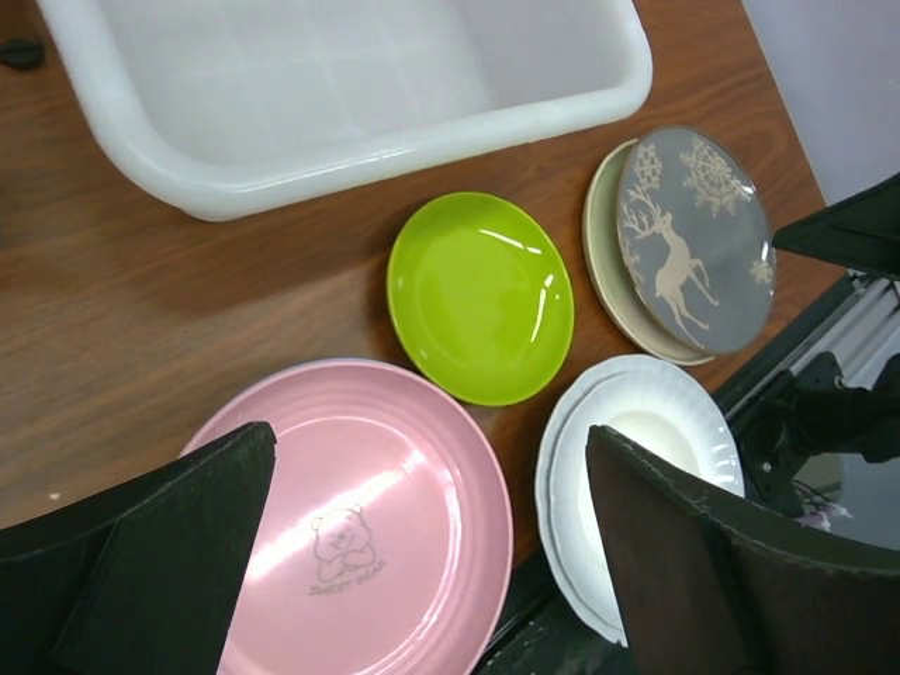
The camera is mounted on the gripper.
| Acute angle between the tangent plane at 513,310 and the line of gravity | 88 deg |
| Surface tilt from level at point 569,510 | 22 deg |
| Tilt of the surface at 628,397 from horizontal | 16 deg |
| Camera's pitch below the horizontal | 61 deg |
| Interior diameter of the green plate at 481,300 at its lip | 13.8cm |
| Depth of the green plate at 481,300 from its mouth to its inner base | 1.5cm |
